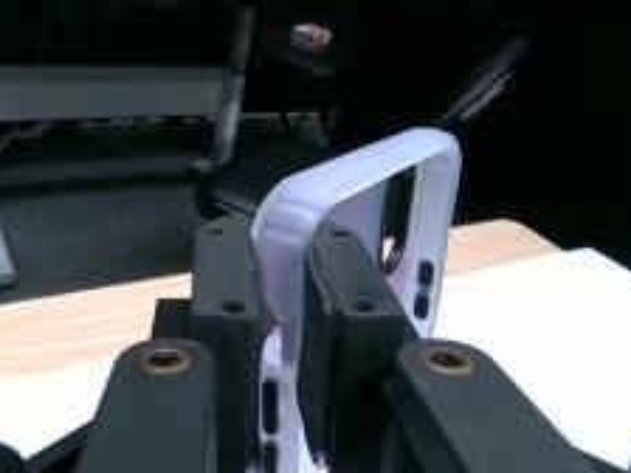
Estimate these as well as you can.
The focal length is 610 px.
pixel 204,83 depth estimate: 181 cm.
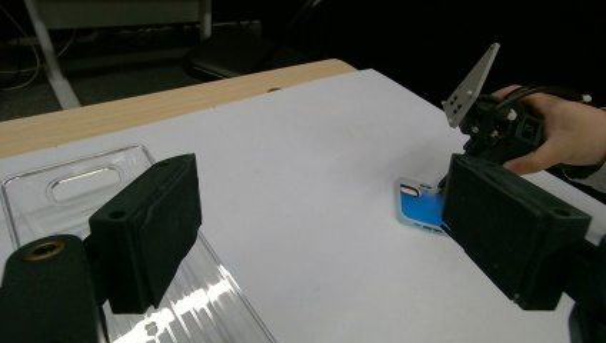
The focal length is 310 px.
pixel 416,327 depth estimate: 28 cm.
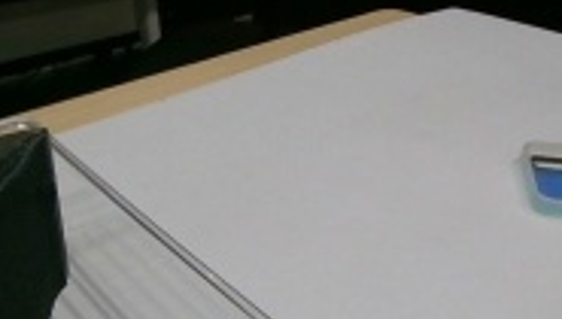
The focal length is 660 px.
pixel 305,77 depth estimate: 58 cm.
